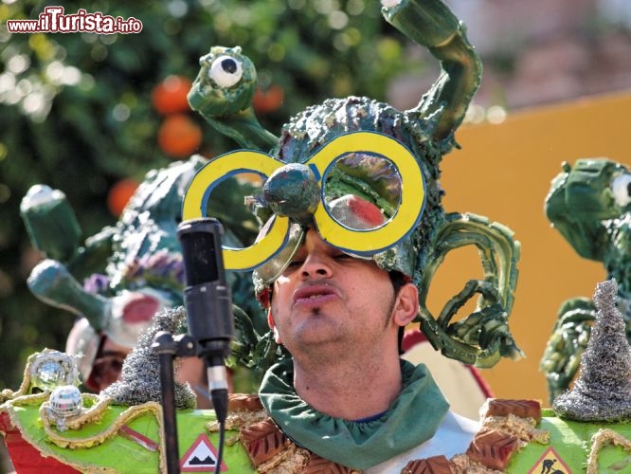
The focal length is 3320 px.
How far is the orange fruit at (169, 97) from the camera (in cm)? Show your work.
Edges: (171, 75), (170, 115)
Physical size across the line of sight ≈ 17.9 cm
Size in pixels = √((171 - 170)² + (115 - 75)²) = 40 px
Depth = focal length · physical size / size in pixels = 3320 · 17.9 / 40 = 1485.7 cm
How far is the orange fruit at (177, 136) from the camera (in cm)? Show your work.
Edges: (157, 136), (202, 136)
Physical size across the line of sight ≈ 19.9 cm
Size in pixels = 202 - 157 = 45 px
Depth = focal length · physical size / size in pixels = 3320 · 19.9 / 45 = 1468.2 cm
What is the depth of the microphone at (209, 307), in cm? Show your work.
Edges: (198, 219), (222, 422)
Physical size across the line of sight ≈ 39.1 cm
Size in pixels = √((222 - 198)² + (422 - 219)²) = 204 px
Depth = focal length · physical size / size in pixels = 3320 · 39.1 / 204 = 636.3 cm
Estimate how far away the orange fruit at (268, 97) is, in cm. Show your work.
Edges: (253, 99), (284, 99)
Physical size across the line of sight ≈ 14.1 cm
Size in pixels = 284 - 253 = 31 px
Depth = focal length · physical size / size in pixels = 3320 · 14.1 / 31 = 1510.1 cm
